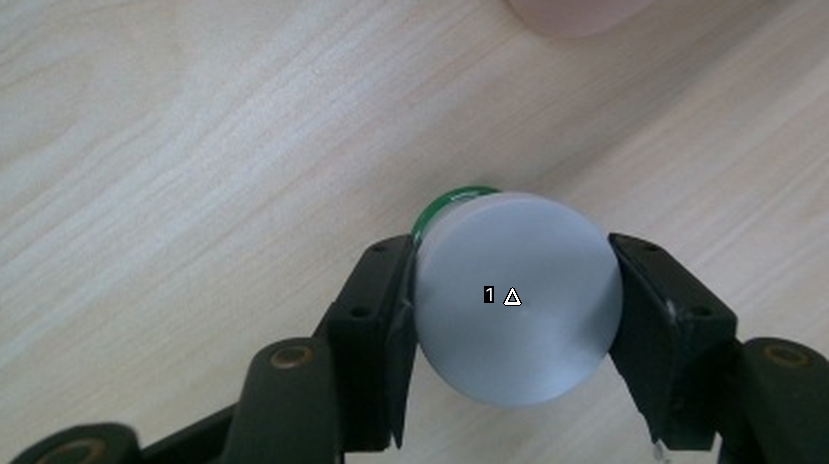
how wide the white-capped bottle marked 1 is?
3.7 centimeters

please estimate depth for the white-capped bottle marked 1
8.0 centimeters

